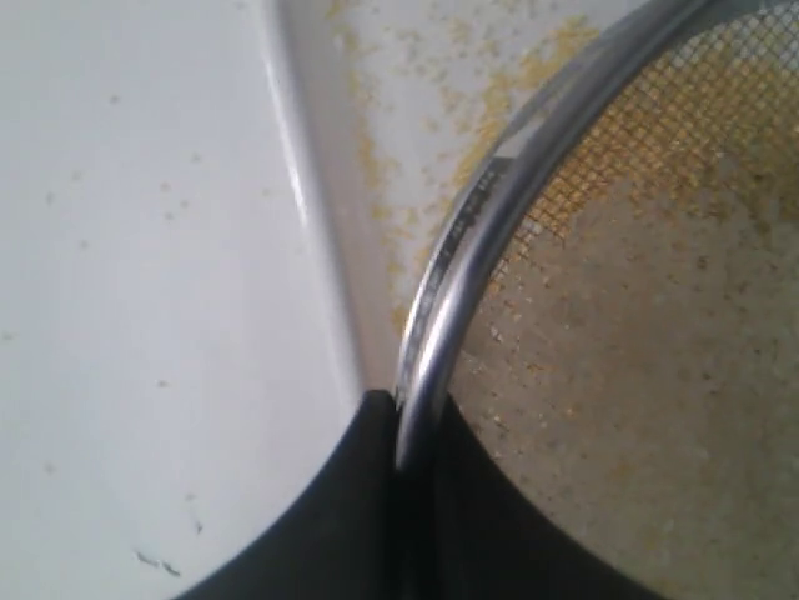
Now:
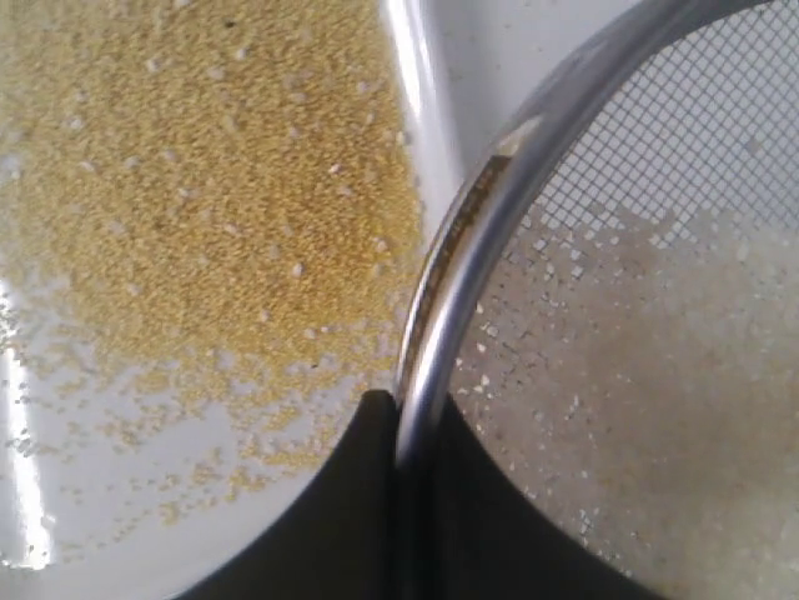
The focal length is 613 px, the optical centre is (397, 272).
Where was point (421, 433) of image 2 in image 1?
on the gripper
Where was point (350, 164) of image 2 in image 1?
out of view
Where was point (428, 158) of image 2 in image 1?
out of view
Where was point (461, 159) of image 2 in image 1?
out of view
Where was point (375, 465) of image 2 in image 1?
on the gripper
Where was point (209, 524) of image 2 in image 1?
out of view
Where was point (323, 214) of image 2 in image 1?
out of view
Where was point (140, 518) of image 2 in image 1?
out of view
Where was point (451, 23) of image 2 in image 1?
out of view
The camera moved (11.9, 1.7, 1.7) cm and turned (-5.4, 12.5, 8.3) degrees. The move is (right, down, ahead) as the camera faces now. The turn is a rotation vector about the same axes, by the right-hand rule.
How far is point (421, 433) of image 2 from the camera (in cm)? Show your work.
Same point in image 1: it moves with the camera, so can't triangulate
Depth ≈ 9.5 cm
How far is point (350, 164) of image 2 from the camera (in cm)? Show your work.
Same point in image 1: out of view, so can't triangulate
Depth ≈ 20.4 cm
